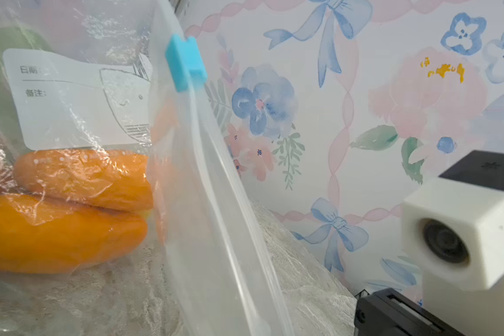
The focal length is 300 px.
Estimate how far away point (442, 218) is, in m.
0.101
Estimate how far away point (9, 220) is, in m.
0.238
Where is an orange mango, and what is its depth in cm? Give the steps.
Pixel: (20, 232)
Edges: (46, 273), (56, 199)
Apparent span = sqrt((56 - 46)^2 + (273 - 199)^2) = 75 px
Physical span: about 6.4 cm
Distance = focal length * physical span / apparent span = 300 * 6.4 / 75 = 25.6 cm
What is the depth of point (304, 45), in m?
0.587
